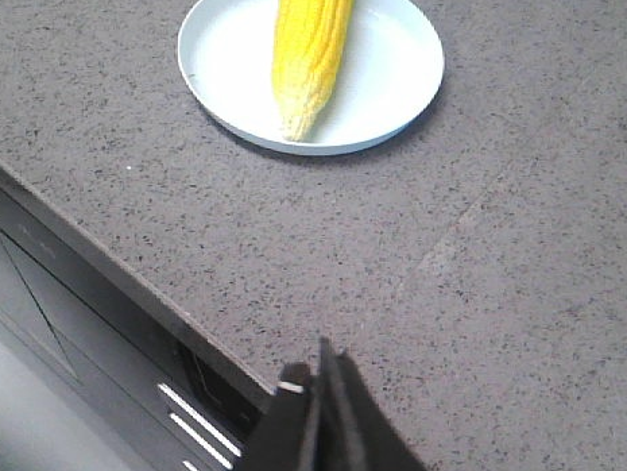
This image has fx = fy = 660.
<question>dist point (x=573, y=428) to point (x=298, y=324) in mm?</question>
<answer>Around 150 mm</answer>
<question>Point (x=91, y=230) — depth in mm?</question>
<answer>Around 385 mm</answer>
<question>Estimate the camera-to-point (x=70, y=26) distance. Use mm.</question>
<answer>Around 484 mm</answer>
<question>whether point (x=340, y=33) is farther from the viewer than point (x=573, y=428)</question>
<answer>Yes</answer>
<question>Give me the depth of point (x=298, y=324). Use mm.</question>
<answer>Around 361 mm</answer>
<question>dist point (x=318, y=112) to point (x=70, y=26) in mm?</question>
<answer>Around 203 mm</answer>
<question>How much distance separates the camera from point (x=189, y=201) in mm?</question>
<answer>Around 403 mm</answer>
